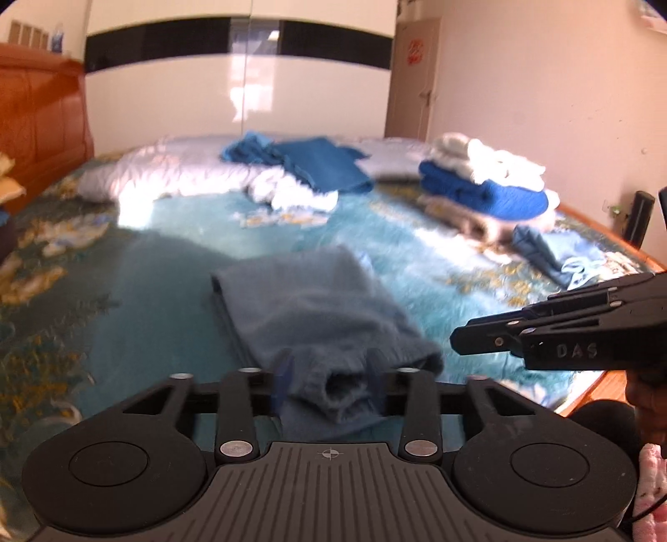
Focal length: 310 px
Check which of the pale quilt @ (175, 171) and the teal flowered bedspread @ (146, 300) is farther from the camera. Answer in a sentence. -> Of the pale quilt @ (175, 171) and the teal flowered bedspread @ (146, 300), the one farther from the camera is the pale quilt.
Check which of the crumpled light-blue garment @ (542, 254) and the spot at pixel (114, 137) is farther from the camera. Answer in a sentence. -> Of the crumpled light-blue garment @ (542, 254) and the spot at pixel (114, 137), the one farther from the camera is the spot at pixel (114, 137).
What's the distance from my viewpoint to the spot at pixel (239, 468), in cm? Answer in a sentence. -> Along the camera's viewing axis, the spot at pixel (239, 468) is 5.3 cm out.
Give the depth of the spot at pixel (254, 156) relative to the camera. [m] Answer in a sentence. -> Seen from the camera, the spot at pixel (254, 156) lies at a depth of 0.786 m.
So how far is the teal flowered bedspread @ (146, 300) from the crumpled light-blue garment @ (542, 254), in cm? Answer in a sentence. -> As the crow flies, the teal flowered bedspread @ (146, 300) to the crumpled light-blue garment @ (542, 254) is 61.4 cm.
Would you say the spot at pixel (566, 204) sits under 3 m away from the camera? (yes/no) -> yes
